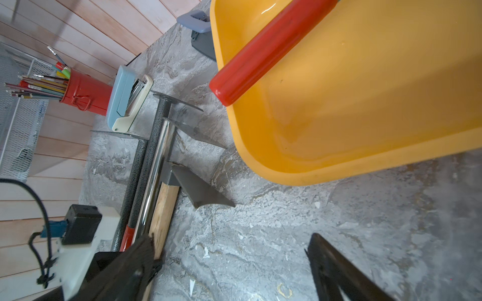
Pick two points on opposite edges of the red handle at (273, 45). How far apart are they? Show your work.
True size ≈ 2.5 cm
Opposite edges: (260, 31), (283, 56)
Size in the image = √((283 - 260)² + (56 - 31)²) = 34 px
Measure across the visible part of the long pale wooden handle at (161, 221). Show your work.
True size ≈ 2.9 cm
Opposite edges: (152, 219), (169, 223)
Size in the image = √((169 - 152)² + (223 - 219)²) = 17 px
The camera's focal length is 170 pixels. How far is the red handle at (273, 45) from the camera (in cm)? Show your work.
Distance from the camera = focal length · true size / size in the image = 170 · 2.5 / 34 = 12.5 cm
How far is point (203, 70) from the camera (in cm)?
30.8
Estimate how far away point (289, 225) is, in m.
0.175
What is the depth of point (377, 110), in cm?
14.8
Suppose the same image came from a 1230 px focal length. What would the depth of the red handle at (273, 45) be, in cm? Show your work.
Distance from the camera = focal length · true size / size in the image = 1230 · 2.5 / 34 = 90.4 cm
